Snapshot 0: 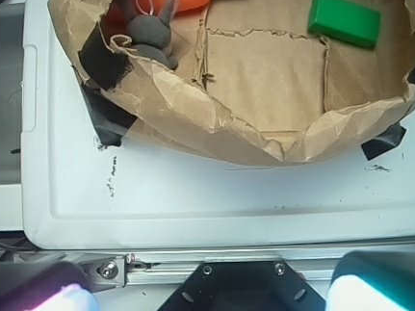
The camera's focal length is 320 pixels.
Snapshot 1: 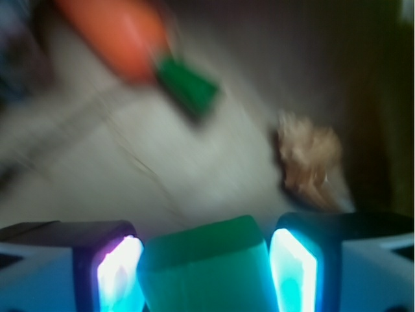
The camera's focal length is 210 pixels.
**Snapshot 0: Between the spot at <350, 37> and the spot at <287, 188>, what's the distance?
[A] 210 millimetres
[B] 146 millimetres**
[B] 146 millimetres

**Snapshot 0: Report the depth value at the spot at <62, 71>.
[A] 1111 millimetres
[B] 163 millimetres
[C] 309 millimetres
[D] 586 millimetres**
[C] 309 millimetres

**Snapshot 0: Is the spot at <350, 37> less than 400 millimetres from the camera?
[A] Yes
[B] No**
[A] Yes

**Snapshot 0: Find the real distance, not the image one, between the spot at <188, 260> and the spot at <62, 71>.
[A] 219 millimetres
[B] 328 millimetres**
[A] 219 millimetres

